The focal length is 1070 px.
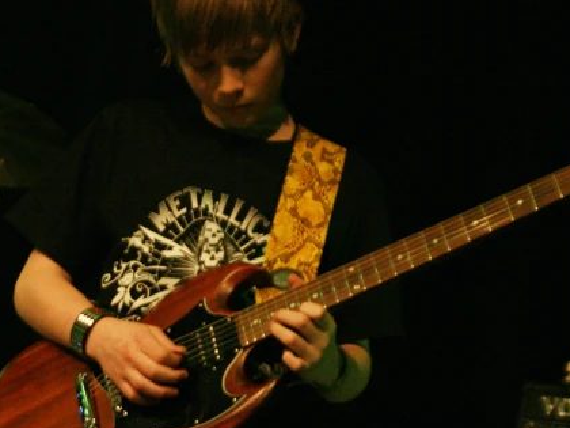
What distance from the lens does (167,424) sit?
80.1 inches

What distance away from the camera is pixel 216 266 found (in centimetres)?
223

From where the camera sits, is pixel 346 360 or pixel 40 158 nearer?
pixel 346 360

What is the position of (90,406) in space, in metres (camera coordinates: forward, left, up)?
(2.15, 0.39, -0.38)

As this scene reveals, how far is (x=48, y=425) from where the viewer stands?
2.19 metres

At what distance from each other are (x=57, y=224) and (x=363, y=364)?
2.31ft

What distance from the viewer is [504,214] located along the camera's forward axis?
2085mm

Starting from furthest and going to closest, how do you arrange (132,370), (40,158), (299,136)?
(40,158)
(299,136)
(132,370)

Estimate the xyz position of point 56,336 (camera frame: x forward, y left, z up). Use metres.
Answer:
(2.21, 0.47, -0.25)

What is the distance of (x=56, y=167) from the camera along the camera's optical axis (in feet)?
7.72

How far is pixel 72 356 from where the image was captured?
225cm

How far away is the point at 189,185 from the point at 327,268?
0.35 metres

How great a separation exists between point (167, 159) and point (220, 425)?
627mm

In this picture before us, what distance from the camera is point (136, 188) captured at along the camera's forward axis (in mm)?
2295

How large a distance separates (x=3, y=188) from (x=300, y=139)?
5.53 feet

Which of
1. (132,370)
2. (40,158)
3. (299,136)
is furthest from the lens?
(40,158)

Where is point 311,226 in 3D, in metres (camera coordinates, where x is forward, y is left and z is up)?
(2.29, -0.06, -0.03)

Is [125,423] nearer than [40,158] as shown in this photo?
Yes

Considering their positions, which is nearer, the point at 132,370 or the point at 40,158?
the point at 132,370

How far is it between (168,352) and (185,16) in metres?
0.70

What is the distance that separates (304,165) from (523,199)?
508 mm

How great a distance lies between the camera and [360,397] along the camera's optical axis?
313 cm

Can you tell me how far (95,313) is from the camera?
7.08ft
